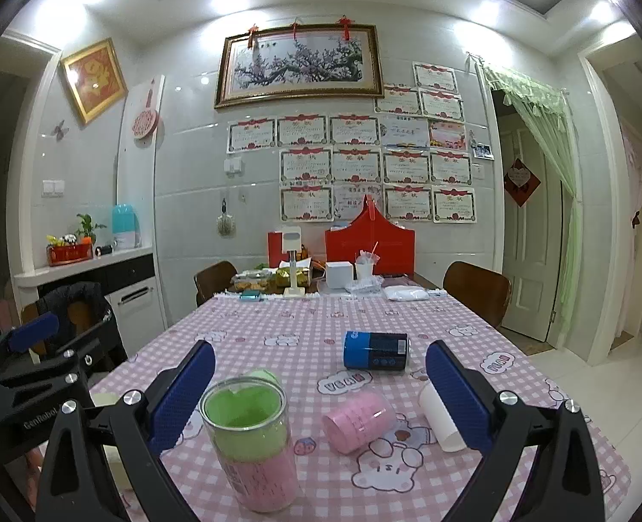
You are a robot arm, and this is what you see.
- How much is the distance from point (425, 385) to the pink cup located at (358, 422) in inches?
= 4.2
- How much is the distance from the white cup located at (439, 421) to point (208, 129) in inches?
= 64.6
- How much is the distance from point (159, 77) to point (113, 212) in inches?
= 38.0
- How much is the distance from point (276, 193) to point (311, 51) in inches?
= 35.8
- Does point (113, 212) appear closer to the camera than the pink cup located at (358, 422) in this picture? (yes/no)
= no
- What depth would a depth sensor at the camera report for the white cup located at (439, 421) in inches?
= 9.4
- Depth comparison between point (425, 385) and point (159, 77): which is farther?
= point (159, 77)
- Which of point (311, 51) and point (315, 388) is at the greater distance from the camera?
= point (311, 51)
